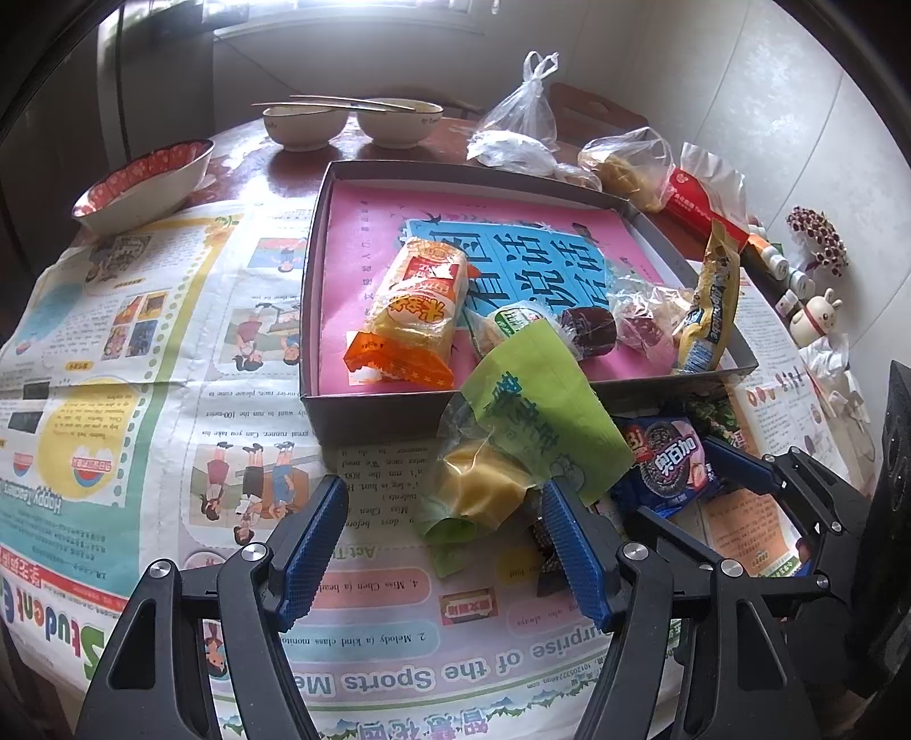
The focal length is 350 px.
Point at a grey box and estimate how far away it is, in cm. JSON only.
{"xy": [376, 413], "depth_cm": 12.6}
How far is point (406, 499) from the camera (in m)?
0.139
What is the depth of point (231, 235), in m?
0.214
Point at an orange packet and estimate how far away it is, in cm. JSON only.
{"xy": [413, 308], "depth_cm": 14.8}
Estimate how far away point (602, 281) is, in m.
0.244
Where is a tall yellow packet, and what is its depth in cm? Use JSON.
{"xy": [709, 302], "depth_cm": 16.4}
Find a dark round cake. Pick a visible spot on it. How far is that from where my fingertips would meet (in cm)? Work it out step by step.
Where the fingertips would meet: at (448, 481), depth: about 13.1 cm
Dark round cake: at (590, 331), depth: about 17.0 cm
Forward = object depth - fingertip depth = 17.0 - 13.1 = 3.9 cm
Right of the fingertips: about 7.3 cm
Down from the fingertips: about -6.5 cm
Distance = sqrt(forward^2 + right^2 + down^2) = sqrt(3.9^2 + 7.3^2 + (-6.5)^2) = 10.5 cm
